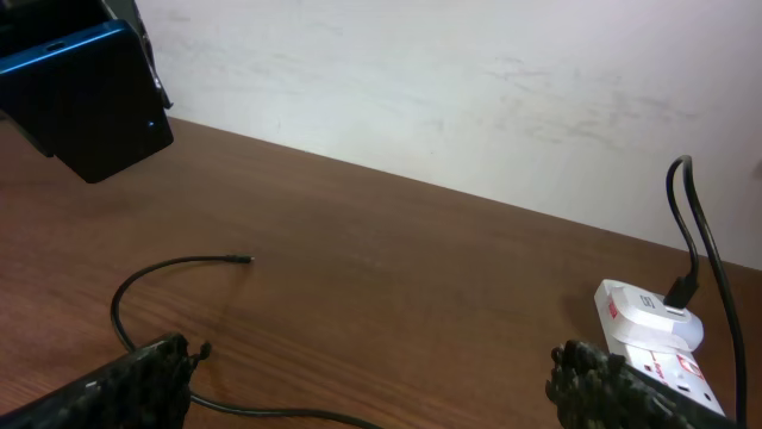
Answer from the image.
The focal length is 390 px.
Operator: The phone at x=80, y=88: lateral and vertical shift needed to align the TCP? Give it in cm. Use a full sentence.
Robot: Relative to where the gripper currently aims, the phone at x=80, y=88 lies 16.2 cm left and 4.6 cm up.
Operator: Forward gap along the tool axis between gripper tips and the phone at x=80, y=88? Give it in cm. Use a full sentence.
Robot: Along the tool axis, the phone at x=80, y=88 sits beyond the tool tip by 14.3 cm.
